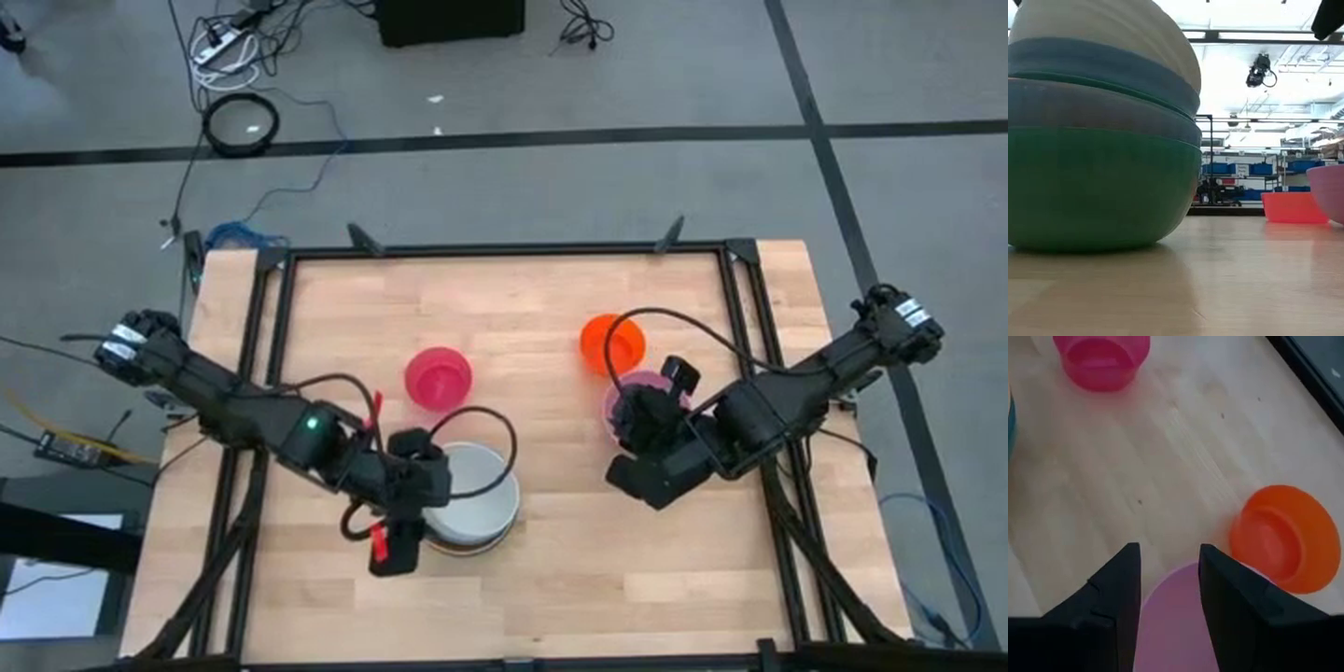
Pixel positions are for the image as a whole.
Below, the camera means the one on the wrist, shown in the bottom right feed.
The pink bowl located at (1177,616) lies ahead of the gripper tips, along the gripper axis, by 5.8 in.
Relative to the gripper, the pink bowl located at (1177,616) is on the right.
